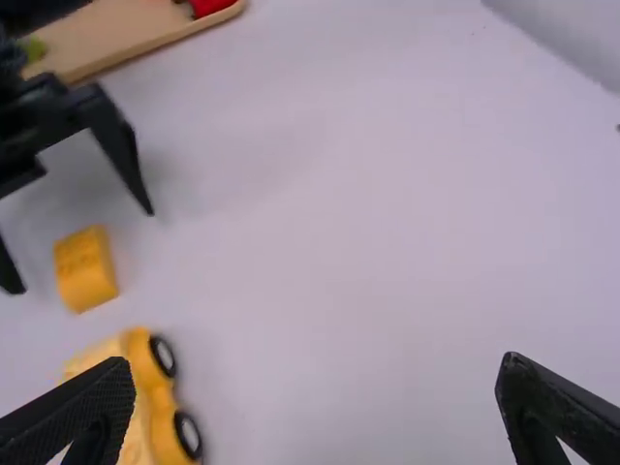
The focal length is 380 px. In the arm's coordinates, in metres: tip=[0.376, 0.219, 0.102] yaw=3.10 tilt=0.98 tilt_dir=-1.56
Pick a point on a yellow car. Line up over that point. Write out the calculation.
Yellow car: at (162, 436)
Spot straight below the gripper: (335, 421)
Gap right in the picture: about -0.086 m
Gap up in the picture: about -0.009 m
Picture right, in the arm's axes = (cos(yaw), sin(yaw)) = (cos(3.10), sin(3.10)) = (-0.999, 0.042)
Picture up, in the arm's axes = (-sin(yaw), cos(yaw)) = (-0.042, -0.999)
Move = gap right * picture right + gap up * picture up = -0.086 * (-0.999, 0.042) + (-0.009) * (-0.042, -0.999) = (0.086, 0.005) m
New position = tip + move = (0.376, 0.219) + (0.086, 0.005) = (0.462, 0.224) m
Distance to move = sqrt(0.086^2 + 0.005^2) = 0.086 m
Lined up before moving (within 0.02 m)? 0.086 >= 0.02, so no
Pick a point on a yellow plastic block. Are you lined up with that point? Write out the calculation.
Yellow plastic block: at (82, 257)
Spot straight below the gripper: (335, 421)
Gap right in the picture: about -0.165 m
Gap up in the picture: about 0.099 m
Picture right, in the arm's axes = (cos(yaw), sin(yaw)) = (cos(3.10), sin(3.10)) = (-0.999, 0.042)
Picture up, in the arm's axes = (-sin(yaw), cos(yaw)) = (-0.042, -0.999)
Move = gap right * picture right + gap up * picture up = -0.165 * (-0.999, 0.042) + 0.099 * (-0.042, -0.999) = (0.161, -0.106) m
New position = tip + move = (0.376, 0.219) + (0.161, -0.106) = (0.537, 0.113) m
Distance to move = sqrt(0.161^2 + (-0.106)^2) = 0.193 m
Lined up (within 0.02 m)? 0.193 >= 0.02, so no
